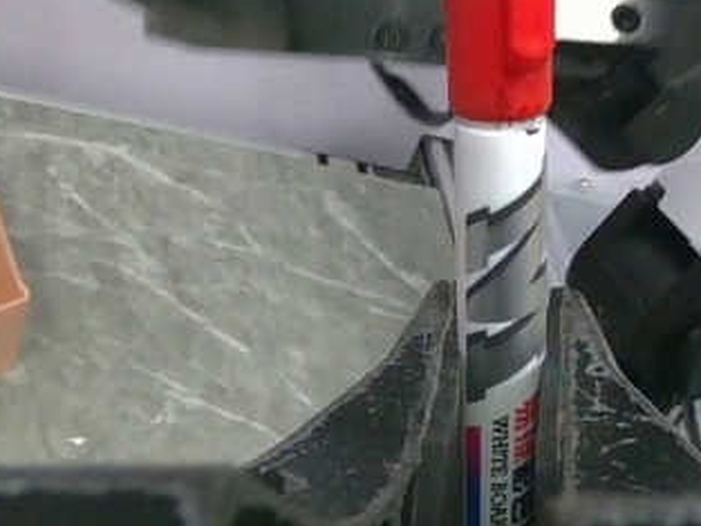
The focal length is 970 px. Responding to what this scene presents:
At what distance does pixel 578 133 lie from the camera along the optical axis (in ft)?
0.978

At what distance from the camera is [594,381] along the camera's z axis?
99 mm

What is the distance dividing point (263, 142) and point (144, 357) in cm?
26.6

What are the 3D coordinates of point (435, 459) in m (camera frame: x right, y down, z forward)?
(0.008, 0.017, 0.086)

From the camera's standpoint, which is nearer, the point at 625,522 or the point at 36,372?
the point at 625,522

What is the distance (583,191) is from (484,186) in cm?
68.2

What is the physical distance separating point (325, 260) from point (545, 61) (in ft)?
1.678

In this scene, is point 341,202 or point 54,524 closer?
point 54,524

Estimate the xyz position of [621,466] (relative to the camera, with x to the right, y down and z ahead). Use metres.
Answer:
(0.022, 0.017, 0.078)

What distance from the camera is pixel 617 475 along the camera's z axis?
7.6 cm

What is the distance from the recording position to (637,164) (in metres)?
0.299

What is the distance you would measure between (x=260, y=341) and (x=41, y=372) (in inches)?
4.17

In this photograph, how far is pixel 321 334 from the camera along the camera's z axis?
54.9 cm

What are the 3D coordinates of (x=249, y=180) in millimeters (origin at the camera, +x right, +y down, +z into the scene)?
(-60, -54, 642)

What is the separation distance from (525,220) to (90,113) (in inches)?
23.55

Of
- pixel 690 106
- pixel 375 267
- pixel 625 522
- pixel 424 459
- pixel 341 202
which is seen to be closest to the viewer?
pixel 625 522

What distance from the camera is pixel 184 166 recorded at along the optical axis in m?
0.633

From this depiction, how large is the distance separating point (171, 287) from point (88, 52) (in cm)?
21.6

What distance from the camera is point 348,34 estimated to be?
0.584 feet

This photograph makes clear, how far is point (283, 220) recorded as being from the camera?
2.030 ft

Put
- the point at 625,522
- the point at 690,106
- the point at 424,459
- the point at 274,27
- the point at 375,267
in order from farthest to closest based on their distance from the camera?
the point at 375,267 > the point at 690,106 > the point at 274,27 > the point at 424,459 > the point at 625,522

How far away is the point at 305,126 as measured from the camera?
0.725 m

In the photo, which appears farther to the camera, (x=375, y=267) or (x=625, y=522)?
(x=375, y=267)
